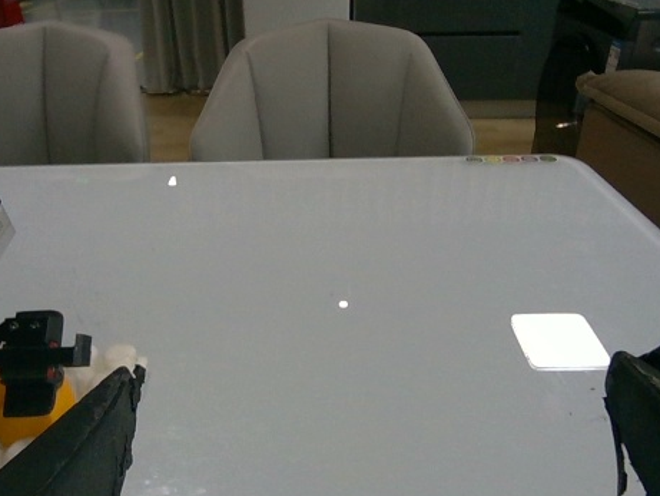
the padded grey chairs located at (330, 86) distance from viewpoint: 978 mm.
